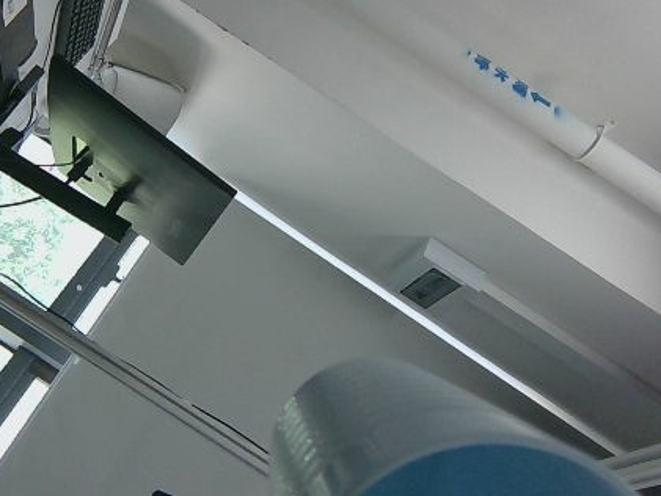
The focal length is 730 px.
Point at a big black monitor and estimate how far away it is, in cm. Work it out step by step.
Pixel: (138, 176)
Edge pixels: (49, 107), (208, 228)
Apparent size = √((208 - 49)² + (228 - 107)²) = 200 px
Actual size ≈ 31.0 cm
Depth = focal length · actual size / apparent size = 730 · 31.0 / 200 = 113.2 cm
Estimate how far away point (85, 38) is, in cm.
149.1
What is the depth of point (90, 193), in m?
1.35
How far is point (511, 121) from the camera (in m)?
2.53
